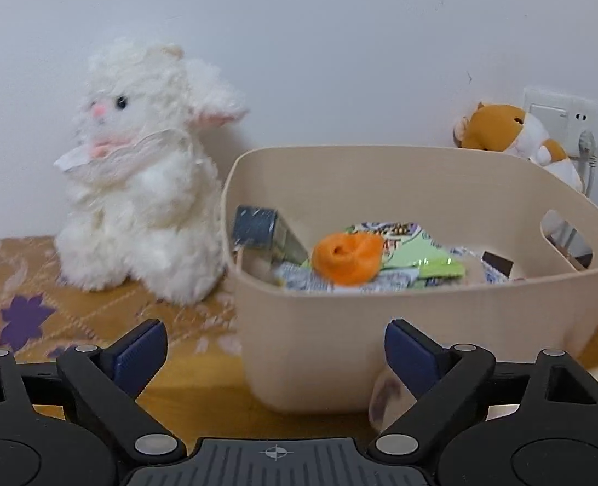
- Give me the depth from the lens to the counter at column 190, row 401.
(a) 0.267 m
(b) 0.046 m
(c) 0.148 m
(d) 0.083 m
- a
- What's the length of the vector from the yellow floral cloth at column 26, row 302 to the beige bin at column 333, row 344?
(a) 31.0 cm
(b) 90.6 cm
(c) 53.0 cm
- a
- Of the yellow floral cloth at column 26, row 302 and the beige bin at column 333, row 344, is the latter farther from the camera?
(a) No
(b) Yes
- a
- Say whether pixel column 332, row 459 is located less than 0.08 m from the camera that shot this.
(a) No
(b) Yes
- b
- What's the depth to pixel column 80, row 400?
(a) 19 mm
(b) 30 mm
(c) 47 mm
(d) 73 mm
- d
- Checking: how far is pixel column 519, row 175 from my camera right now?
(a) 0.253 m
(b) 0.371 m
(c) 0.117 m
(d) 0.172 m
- b
